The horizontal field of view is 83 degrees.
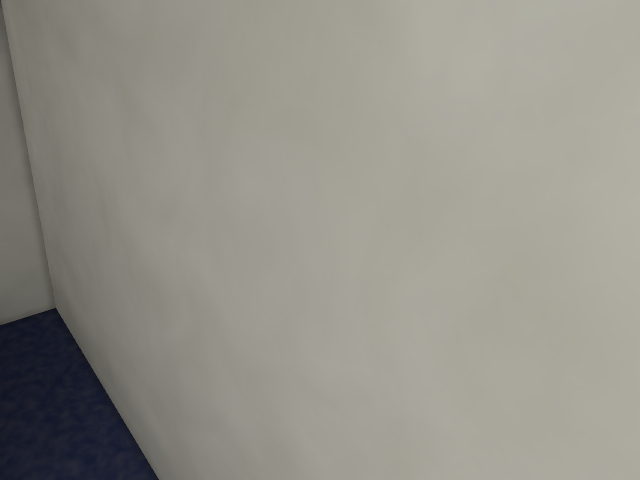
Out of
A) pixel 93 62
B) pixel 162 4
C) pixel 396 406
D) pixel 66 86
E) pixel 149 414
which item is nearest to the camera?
pixel 396 406

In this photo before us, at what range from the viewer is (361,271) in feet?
1.80

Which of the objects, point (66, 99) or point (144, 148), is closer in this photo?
point (144, 148)

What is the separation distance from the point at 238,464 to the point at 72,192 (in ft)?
3.96

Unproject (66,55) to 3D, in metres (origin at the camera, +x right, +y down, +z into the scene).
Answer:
(-0.801, -0.583, 1.141)

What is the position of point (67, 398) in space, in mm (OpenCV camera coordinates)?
(-1287, 808, 1840)

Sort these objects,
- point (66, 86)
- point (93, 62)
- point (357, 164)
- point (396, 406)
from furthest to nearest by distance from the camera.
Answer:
point (66, 86)
point (93, 62)
point (396, 406)
point (357, 164)

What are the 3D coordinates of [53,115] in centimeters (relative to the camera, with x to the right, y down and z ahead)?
(-101.7, -47.5, 137.8)

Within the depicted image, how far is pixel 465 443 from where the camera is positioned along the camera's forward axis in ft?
1.64

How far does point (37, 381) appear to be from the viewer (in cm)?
187.9

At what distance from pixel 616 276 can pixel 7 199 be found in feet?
7.86

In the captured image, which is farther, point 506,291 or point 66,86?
point 66,86

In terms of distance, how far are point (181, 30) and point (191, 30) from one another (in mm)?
36

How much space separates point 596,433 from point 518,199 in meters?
0.26

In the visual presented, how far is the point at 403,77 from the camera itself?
1.422 feet

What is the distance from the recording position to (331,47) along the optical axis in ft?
1.61

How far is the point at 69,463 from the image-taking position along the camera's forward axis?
1604 millimetres

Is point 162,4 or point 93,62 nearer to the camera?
point 162,4

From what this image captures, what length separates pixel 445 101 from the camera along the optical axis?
408 mm

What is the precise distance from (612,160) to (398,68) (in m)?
0.24

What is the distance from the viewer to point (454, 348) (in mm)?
475

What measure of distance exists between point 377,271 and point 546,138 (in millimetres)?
266

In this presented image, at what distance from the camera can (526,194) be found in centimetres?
37.6
